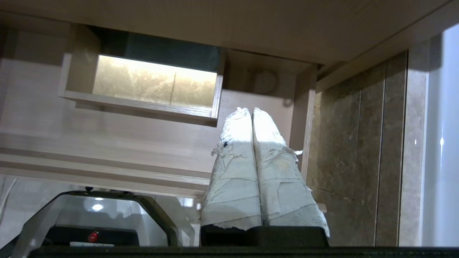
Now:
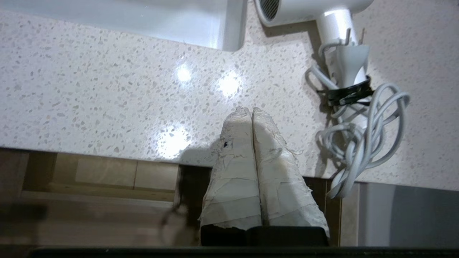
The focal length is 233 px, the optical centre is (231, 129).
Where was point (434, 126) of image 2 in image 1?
out of view
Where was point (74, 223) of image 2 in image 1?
[112, 139]
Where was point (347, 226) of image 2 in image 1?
[414, 119]
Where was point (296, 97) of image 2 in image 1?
out of view
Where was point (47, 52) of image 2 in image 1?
out of view
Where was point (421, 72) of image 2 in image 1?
out of view
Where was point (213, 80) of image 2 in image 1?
out of view
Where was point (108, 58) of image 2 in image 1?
out of view
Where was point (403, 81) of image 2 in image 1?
out of view
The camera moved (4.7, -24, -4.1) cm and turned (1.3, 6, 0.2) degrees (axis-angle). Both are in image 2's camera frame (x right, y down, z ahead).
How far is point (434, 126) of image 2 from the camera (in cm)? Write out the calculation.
In image 1: out of view, so can't triangulate
Estimated depth ≈ 30.3 cm
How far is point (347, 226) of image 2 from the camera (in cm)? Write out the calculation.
In image 1: (414, 119)
Lens distortion: small
Without the rotation = (414, 119) rotated by (-1.3, -6, -0.2) degrees = (377, 124)
Shift in y = 124 - 226 = -102 px
Pixels from centre = 124 - 129 = -5 px
Depth = (focal length * move down - pixels from centre * move ahead) / shift = (233 * (-24) - (-5) * (-4.1)) / (-102) = (-5592 - 20.5) / (-102) = -5612.5 / (-102) = 55.0 cm
